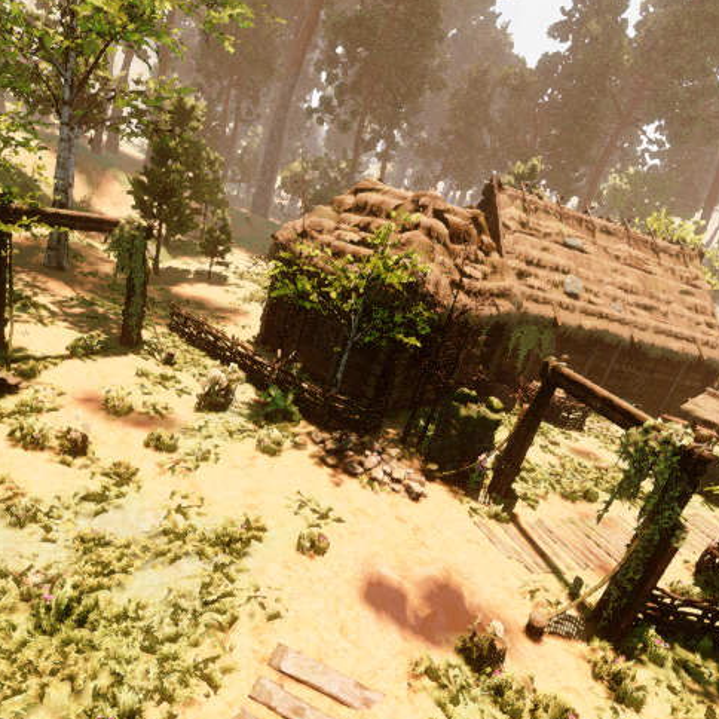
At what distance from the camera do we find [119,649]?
530cm

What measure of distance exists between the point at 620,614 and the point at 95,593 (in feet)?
26.4

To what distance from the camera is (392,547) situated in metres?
8.60

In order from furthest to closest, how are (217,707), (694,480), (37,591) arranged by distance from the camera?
(694,480), (37,591), (217,707)

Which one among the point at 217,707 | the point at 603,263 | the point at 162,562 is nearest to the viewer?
the point at 217,707

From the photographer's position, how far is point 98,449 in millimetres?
8894

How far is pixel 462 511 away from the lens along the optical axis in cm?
1051

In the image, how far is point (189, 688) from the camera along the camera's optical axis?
5.09 m

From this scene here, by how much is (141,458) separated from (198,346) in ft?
23.2

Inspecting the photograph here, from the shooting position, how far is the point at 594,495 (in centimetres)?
1255

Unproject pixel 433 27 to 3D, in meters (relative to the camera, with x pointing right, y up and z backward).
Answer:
(6.73, 30.53, -45.06)

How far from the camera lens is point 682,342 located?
21.5 m

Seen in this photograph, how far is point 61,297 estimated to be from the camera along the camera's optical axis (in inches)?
615

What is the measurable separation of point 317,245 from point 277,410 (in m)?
4.40

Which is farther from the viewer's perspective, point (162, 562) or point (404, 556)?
point (404, 556)

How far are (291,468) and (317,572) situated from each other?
2927 mm

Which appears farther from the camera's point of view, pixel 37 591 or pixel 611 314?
pixel 611 314

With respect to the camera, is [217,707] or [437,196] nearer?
[217,707]

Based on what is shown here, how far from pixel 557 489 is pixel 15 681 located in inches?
460

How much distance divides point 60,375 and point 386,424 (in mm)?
8454

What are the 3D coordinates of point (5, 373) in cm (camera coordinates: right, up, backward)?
(-708, -30, -931)

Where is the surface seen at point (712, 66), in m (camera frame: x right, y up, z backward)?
(33.70, 27.93, -47.28)

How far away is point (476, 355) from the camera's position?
17392mm
